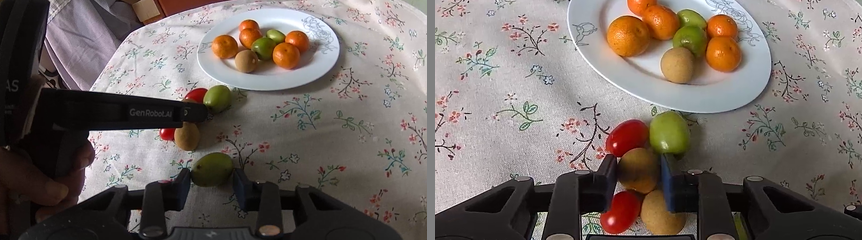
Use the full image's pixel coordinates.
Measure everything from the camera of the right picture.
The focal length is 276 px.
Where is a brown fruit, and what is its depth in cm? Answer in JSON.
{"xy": [638, 169], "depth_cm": 14.2}
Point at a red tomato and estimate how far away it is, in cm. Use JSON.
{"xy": [626, 136], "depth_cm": 17.1}
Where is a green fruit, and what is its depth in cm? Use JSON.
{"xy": [669, 131], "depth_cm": 17.3}
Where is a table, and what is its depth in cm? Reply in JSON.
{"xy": [456, 69], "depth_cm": 19.1}
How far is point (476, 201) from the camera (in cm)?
7.4
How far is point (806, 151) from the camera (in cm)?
20.8
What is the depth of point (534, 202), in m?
0.09
